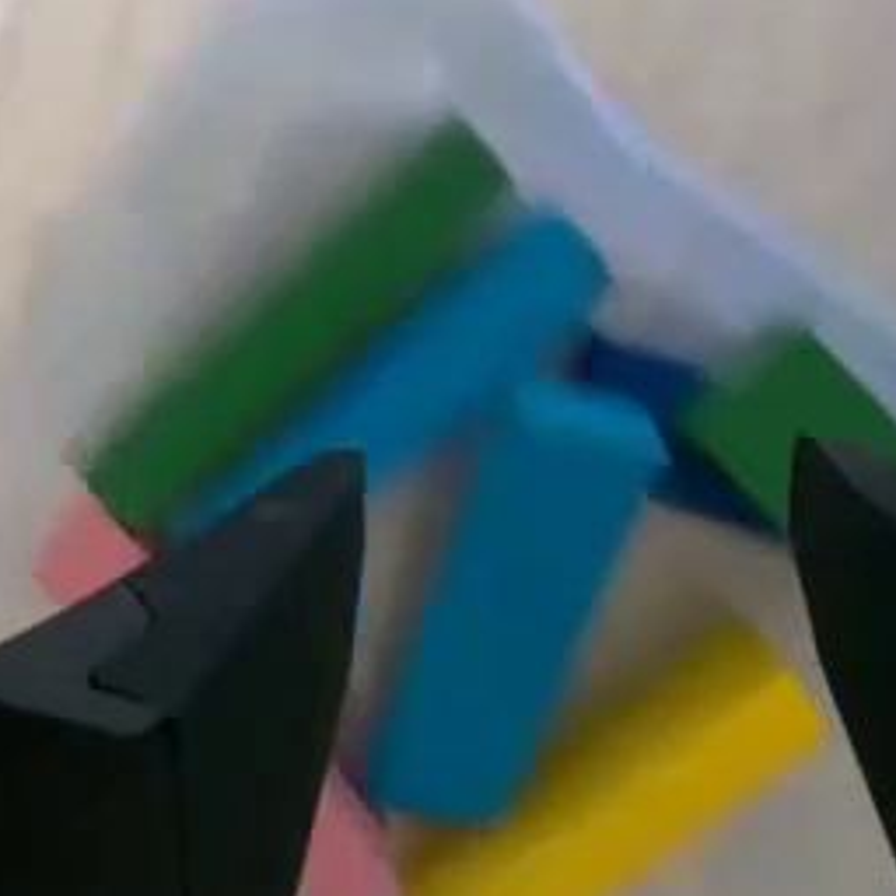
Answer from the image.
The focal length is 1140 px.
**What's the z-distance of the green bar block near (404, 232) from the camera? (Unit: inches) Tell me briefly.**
6.2 inches.

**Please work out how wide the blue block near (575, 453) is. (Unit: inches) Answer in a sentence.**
My estimate is 0.9 inches.

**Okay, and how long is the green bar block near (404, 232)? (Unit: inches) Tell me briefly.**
around 2.8 inches

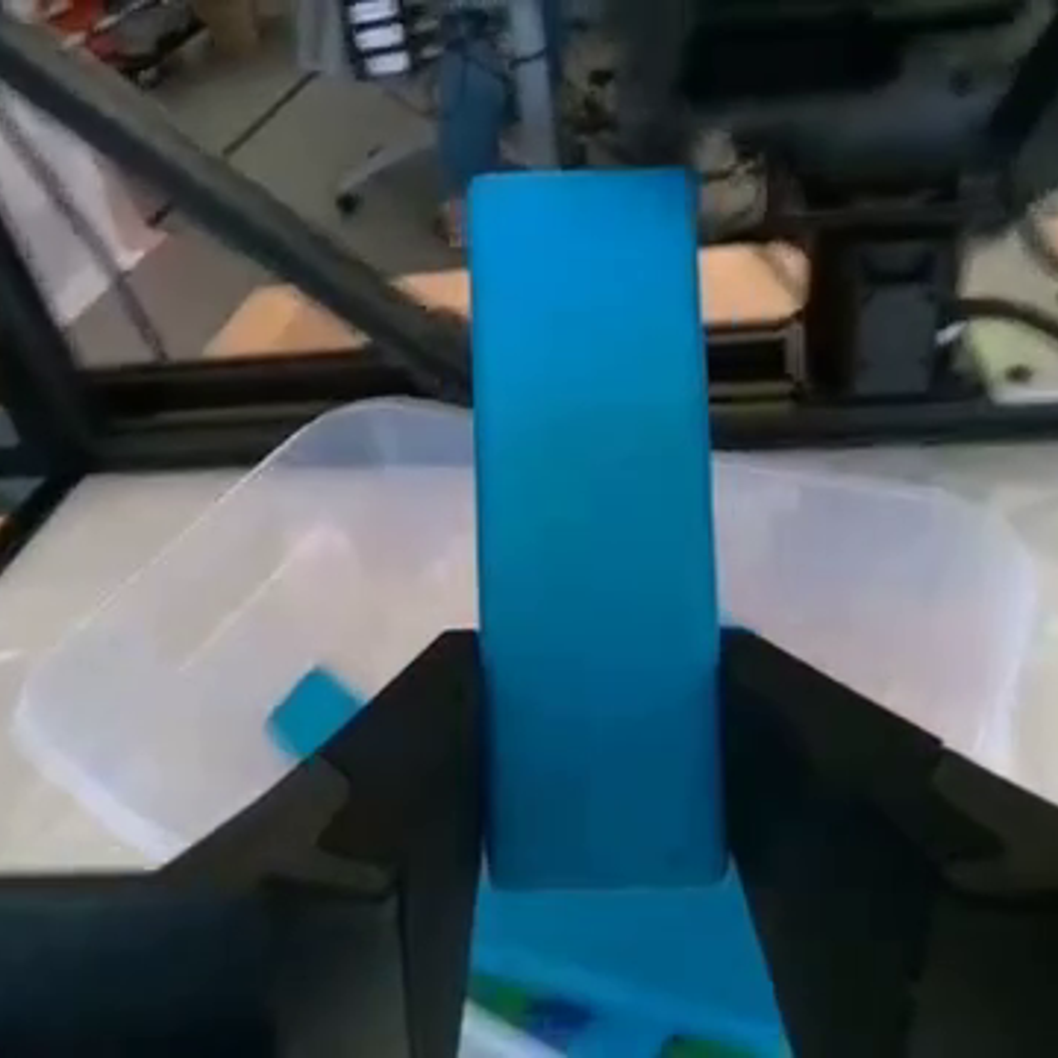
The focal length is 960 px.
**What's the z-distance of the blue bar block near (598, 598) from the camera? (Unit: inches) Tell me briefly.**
3.8 inches.

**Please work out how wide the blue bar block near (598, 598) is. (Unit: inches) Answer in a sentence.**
My estimate is 0.9 inches.

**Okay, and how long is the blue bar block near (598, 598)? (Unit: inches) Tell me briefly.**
around 2.9 inches

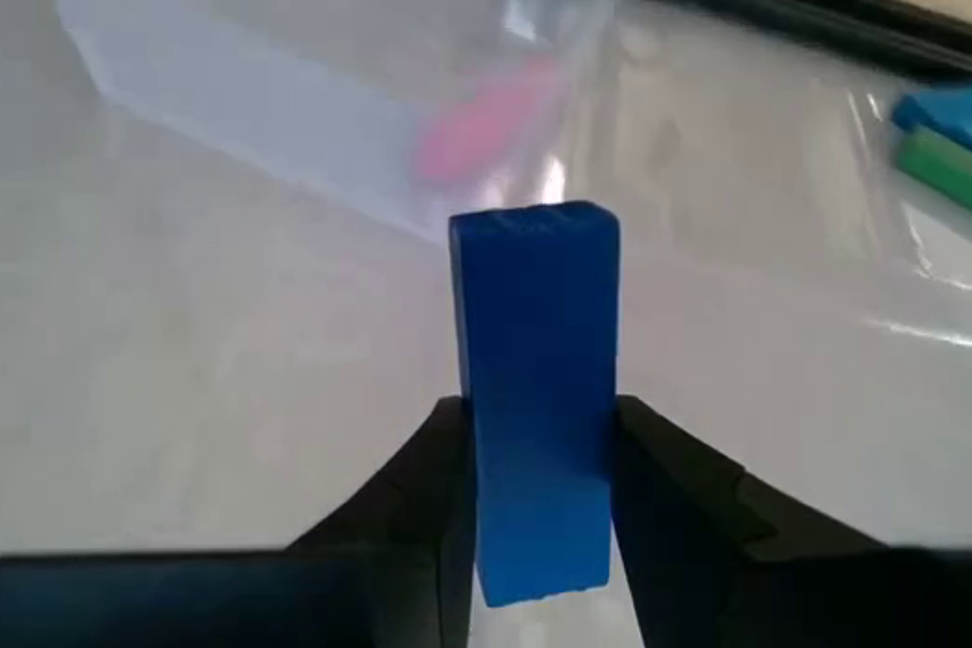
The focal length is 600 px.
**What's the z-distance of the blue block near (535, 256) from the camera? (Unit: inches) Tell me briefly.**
3.5 inches.

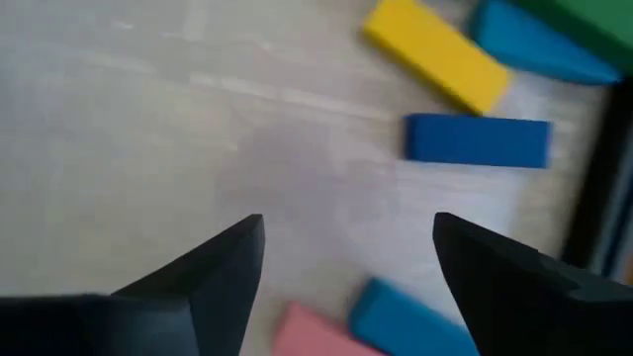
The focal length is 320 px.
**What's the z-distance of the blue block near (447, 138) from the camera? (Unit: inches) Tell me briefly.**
6.4 inches.

